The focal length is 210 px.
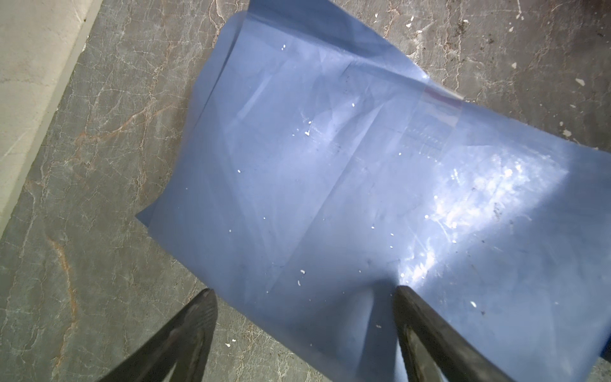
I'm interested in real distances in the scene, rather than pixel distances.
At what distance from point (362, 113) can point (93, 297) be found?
11.38 inches

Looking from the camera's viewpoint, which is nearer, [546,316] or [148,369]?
[148,369]

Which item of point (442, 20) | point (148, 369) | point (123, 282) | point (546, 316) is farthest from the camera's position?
point (123, 282)

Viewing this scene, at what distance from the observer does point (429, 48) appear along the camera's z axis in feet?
0.57

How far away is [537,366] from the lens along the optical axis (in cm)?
8.7

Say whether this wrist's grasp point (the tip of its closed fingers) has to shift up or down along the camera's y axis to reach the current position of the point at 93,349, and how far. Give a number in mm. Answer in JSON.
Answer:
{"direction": "down", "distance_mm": 99}

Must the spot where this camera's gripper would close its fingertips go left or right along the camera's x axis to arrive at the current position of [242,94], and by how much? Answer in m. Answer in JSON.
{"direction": "left", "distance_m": 0.036}

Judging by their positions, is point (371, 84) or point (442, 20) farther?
point (442, 20)

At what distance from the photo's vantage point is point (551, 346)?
8.7cm

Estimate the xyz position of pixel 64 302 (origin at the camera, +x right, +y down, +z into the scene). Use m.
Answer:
(-0.238, 0.111, 0.211)

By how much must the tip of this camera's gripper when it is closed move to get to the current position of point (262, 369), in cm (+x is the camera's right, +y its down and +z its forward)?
(-3.6, 9.6, 8.4)

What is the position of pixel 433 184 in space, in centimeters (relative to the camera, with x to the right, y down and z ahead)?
(5.9, 0.1, 9.8)

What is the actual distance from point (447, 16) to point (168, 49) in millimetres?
250

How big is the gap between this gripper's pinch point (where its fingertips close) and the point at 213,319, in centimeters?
4.2

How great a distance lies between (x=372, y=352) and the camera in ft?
0.33

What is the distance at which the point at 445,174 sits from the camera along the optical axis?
0.10 metres

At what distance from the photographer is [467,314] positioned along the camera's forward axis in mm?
94

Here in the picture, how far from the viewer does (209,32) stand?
7.94 inches

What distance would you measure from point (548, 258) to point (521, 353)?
0.04 metres

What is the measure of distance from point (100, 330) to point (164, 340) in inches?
8.81

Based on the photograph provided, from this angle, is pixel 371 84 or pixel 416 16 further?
pixel 416 16

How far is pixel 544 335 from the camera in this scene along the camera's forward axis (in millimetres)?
88

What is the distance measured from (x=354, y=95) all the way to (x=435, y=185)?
0.186 ft

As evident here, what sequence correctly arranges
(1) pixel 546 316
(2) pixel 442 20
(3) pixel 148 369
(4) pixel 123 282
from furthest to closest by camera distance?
(4) pixel 123 282
(2) pixel 442 20
(1) pixel 546 316
(3) pixel 148 369

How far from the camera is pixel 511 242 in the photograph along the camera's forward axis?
0.303 feet

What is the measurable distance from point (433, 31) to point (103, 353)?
1.309ft

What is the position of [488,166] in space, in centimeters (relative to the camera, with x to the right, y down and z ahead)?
(8.2, -0.7, 9.5)
